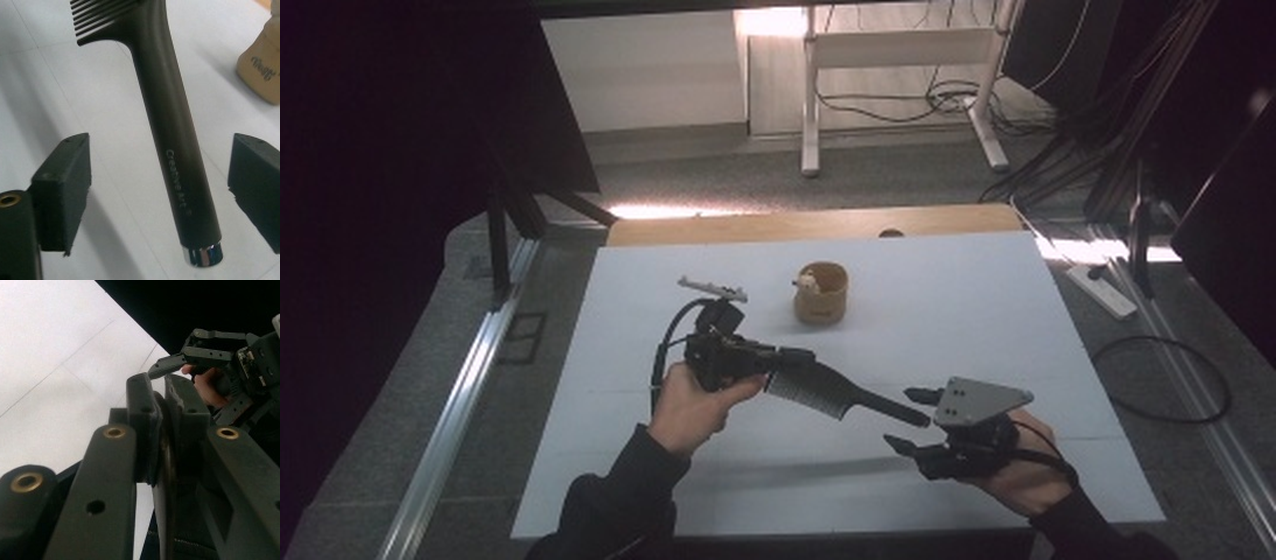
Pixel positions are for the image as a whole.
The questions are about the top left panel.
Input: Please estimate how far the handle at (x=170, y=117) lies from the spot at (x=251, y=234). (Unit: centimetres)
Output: 16.8 centimetres
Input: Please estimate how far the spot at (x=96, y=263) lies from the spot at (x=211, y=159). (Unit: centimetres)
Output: 13.5 centimetres
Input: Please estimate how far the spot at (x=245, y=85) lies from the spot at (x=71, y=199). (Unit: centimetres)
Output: 29.0 centimetres
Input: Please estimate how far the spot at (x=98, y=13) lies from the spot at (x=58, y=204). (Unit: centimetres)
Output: 6.3 centimetres
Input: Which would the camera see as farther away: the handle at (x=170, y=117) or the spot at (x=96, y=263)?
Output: The farther one is the spot at (x=96, y=263).
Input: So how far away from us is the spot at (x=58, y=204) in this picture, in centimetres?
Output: Looks like 7.0 centimetres.
